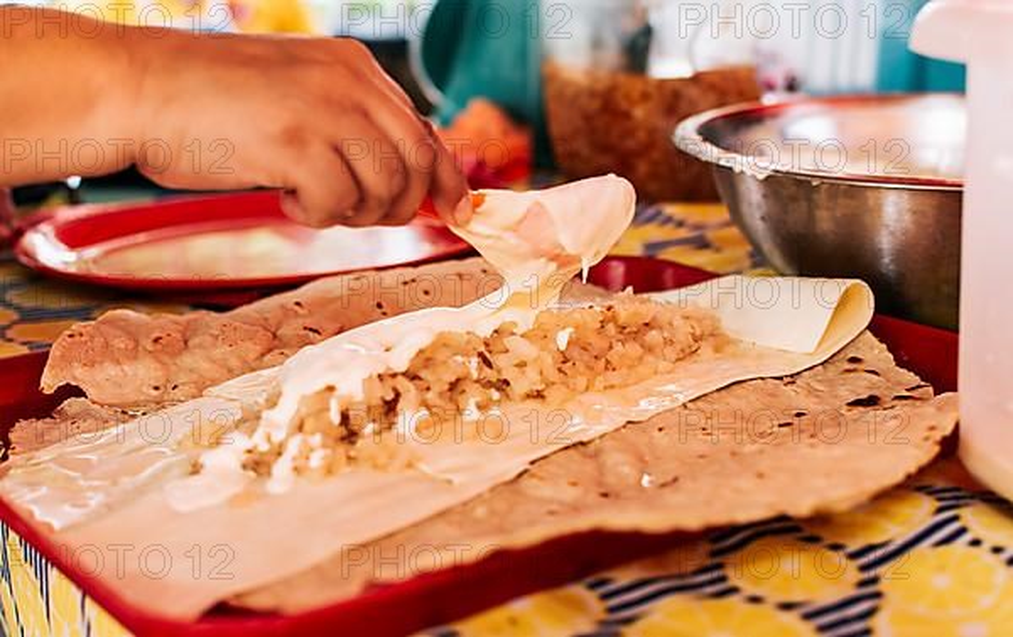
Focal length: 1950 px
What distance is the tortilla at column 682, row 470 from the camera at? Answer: Approx. 679 mm.
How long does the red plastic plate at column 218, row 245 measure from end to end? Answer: Approx. 235 mm.
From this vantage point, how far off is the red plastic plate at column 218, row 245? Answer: Approx. 1025 mm.
